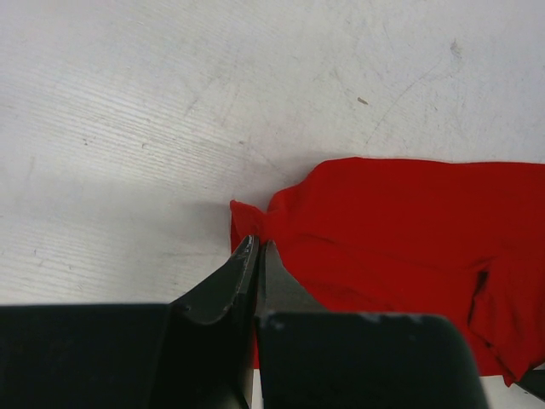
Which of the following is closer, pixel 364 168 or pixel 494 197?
pixel 364 168

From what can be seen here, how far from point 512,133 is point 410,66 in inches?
6.47

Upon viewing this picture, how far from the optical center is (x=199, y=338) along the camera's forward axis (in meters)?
0.044

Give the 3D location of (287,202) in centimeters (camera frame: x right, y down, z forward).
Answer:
(1.4, -0.5, 27.8)

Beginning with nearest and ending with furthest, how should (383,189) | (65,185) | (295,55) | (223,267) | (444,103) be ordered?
(223,267) < (65,185) < (295,55) < (383,189) < (444,103)

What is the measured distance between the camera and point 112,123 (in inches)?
9.33

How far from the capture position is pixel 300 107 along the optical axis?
287mm

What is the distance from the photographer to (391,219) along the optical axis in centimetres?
31.8

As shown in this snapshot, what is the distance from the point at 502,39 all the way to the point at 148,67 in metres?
0.376

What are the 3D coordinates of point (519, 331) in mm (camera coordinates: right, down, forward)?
(295, 146, 393)

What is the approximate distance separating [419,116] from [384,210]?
105 mm

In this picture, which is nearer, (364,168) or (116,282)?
(116,282)

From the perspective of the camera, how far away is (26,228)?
22.4 cm

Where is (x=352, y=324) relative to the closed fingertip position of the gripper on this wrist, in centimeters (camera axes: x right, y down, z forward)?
(1.3, -0.6, -11.7)

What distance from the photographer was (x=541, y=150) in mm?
404

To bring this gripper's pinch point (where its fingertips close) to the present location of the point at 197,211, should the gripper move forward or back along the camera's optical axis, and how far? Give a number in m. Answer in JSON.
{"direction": "forward", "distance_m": 0.114}

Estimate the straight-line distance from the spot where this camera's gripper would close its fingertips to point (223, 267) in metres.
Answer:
0.045

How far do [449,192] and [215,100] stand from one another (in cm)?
25.1

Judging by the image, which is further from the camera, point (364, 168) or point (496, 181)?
point (496, 181)

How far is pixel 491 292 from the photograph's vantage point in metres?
0.374

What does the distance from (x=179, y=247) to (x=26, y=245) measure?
0.101 meters

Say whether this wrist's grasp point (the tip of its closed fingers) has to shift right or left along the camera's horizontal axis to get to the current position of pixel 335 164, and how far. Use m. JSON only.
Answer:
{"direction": "right", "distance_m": 0.061}

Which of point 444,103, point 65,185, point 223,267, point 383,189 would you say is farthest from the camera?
point 444,103

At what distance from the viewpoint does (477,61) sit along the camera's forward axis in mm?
355

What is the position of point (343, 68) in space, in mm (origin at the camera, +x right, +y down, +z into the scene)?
(65, -125, 298)

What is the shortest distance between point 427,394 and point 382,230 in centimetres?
30.2

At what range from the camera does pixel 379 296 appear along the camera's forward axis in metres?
0.323
